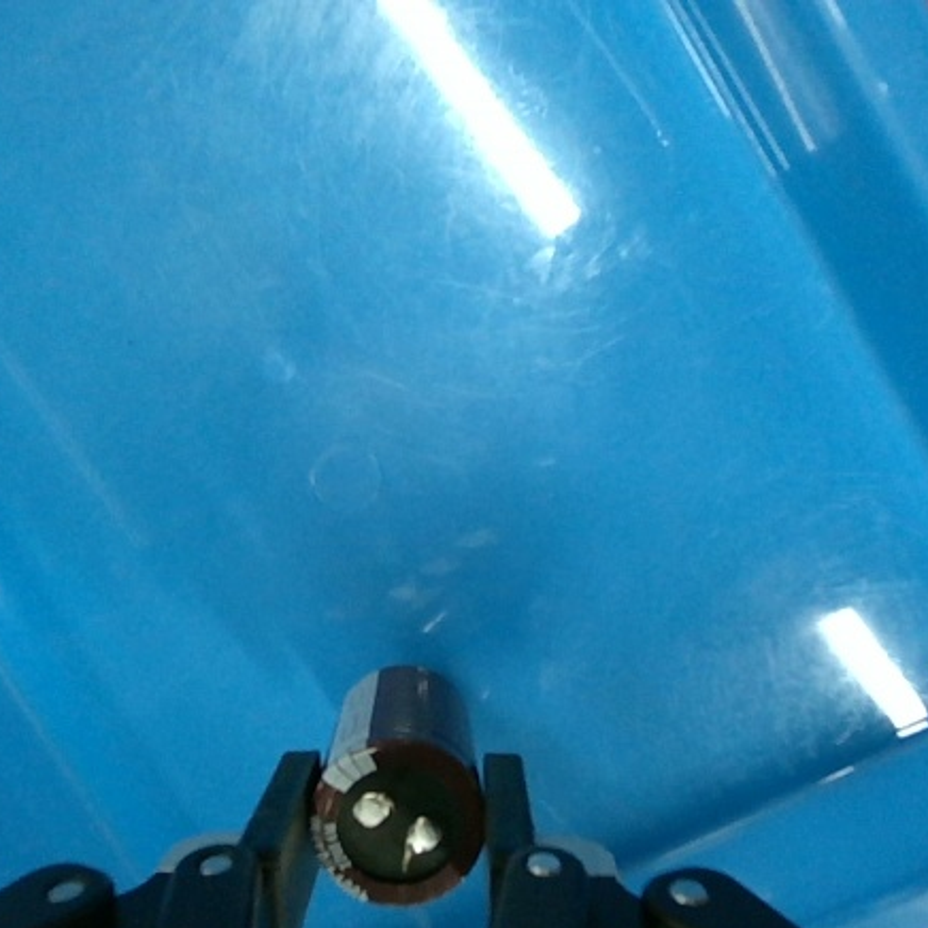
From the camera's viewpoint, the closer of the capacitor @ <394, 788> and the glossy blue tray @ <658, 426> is the capacitor.
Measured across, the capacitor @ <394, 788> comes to 2.9 centimeters.
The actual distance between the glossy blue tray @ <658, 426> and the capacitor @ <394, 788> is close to 9.3 centimeters.
